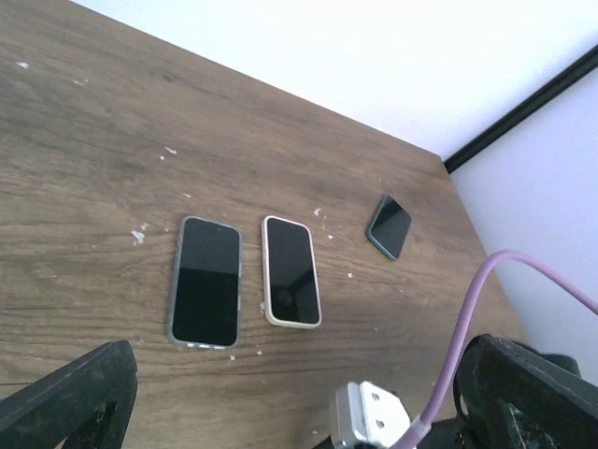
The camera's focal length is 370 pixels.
Direction to move the gripper sideways, toward the white case at <271, 317>: left.
To come in line with the gripper, the phone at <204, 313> has to travel across the image to the right.
